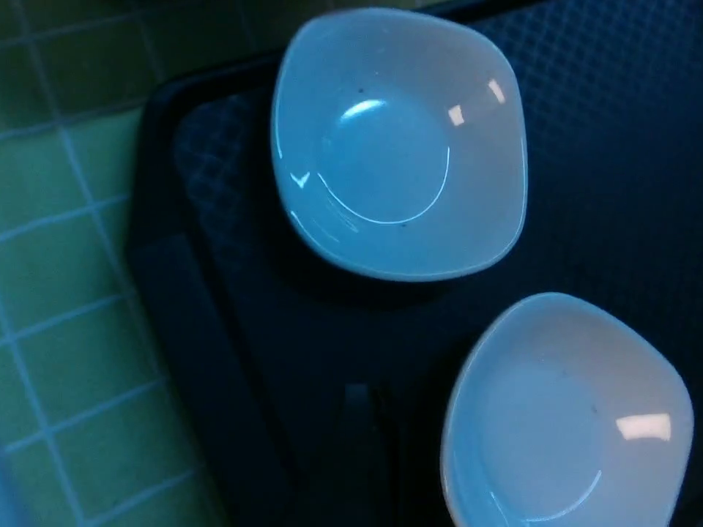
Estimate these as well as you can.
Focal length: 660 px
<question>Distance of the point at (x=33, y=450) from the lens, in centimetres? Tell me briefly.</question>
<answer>Its depth is about 24.9 cm.</answer>
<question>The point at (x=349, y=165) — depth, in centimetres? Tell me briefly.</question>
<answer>Looks like 31.2 cm.</answer>
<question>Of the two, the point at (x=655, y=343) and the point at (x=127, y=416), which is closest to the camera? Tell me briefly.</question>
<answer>It's the point at (x=127, y=416).</answer>
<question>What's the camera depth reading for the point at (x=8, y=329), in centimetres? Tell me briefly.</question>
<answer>Looks like 25.4 cm.</answer>
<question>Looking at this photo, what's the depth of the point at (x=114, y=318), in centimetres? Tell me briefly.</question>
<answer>The point at (x=114, y=318) sits about 26.9 cm away.</answer>
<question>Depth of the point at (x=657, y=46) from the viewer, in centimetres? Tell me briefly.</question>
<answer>About 40.3 cm.</answer>
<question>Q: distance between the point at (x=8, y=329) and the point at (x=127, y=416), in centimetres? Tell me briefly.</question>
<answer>Approximately 5.7 cm.</answer>
